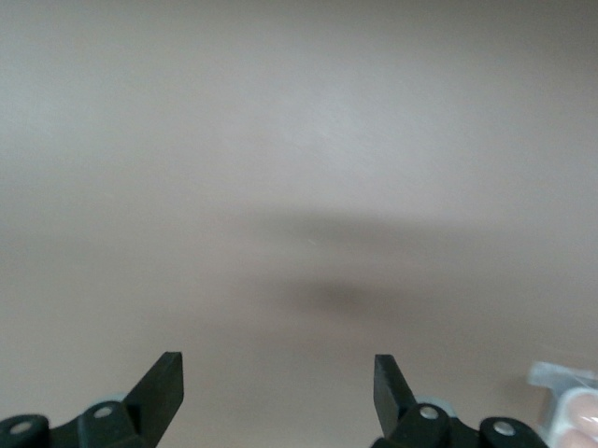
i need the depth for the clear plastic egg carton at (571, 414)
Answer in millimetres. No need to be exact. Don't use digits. Four hundred nine millimetres
